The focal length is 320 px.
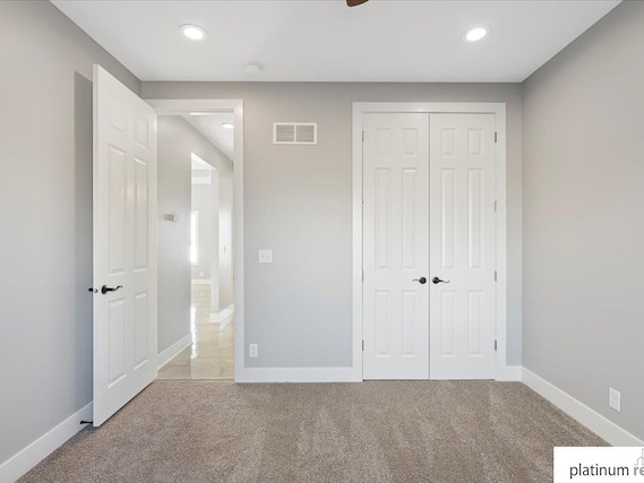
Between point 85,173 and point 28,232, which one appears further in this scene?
point 85,173

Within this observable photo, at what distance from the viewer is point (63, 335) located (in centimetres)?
212

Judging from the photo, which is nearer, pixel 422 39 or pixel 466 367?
pixel 422 39

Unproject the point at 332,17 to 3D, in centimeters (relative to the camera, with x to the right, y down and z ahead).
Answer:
(7, -144, 208)

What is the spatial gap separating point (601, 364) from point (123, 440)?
315cm

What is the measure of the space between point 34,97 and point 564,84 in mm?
3541

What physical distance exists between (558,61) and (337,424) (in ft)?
10.4

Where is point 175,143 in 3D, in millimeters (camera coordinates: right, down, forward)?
(-1672, -1133, 3761)

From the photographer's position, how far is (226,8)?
79.3 inches

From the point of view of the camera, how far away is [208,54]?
2521mm

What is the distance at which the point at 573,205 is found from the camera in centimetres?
230

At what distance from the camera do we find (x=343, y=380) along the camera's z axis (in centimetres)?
293

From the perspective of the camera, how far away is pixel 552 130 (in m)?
2.51

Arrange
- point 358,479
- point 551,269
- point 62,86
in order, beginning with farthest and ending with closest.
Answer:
point 551,269, point 62,86, point 358,479

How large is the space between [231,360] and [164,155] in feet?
7.63

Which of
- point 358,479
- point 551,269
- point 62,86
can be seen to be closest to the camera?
point 358,479

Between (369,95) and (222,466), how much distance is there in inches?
118

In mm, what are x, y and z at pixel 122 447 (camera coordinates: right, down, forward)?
(-1244, 1291, 2060)

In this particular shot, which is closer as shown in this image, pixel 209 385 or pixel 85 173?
pixel 85 173

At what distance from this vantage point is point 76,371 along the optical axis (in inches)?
87.3

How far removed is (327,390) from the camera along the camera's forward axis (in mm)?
2762

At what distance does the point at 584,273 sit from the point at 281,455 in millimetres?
2356

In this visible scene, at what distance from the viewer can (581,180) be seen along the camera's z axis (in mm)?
2228
